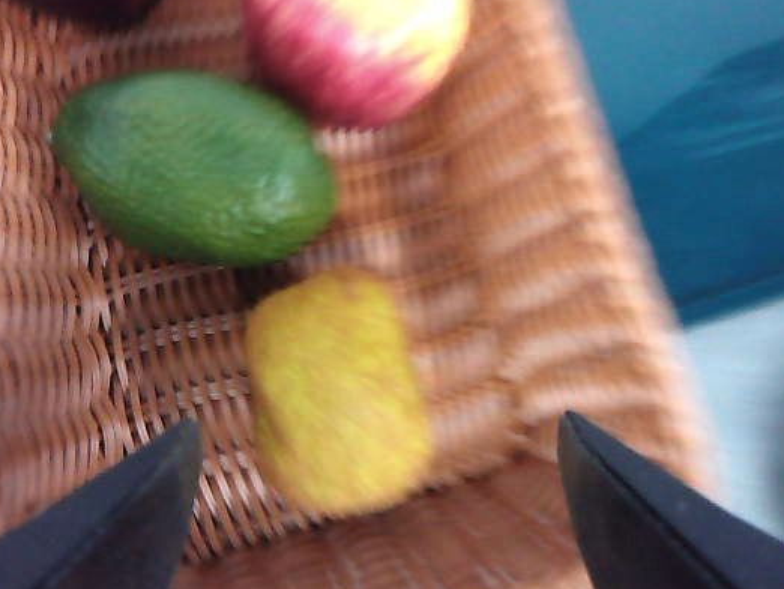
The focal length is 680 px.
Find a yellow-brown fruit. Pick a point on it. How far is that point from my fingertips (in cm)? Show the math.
Where the fingertips would meet: at (387, 435), depth ≈ 12.3 cm
Yellow-brown fruit: at (337, 391), depth ≈ 18.7 cm
Forward = object depth - fingertip depth = 18.7 - 12.3 = 6.4 cm
Right of the fingertips ≈ -1.3 cm
Down from the fingertips ≈ 0.3 cm
Straight-line distance = √(forward² + right² + down²) = √(6.4² + (-1.3)² + 0.3²) = 6.5 cm
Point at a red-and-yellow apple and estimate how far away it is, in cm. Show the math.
Location: (358, 2)
Edge pixels: (245, 19), (469, 19)
Span in pixels = 469 - 245 = 224 px
Actual span ≈ 6.6 cm
Distance from the camera = focal length × actual span / span in pixels = 680 × 6.6 / 224 = 20.0 cm
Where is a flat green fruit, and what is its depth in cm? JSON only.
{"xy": [192, 166], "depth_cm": 19.0}
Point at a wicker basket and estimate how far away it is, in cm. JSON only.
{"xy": [493, 256], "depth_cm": 24.0}
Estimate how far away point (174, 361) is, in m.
0.23
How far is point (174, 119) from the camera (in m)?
0.19
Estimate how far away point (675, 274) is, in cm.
27.2
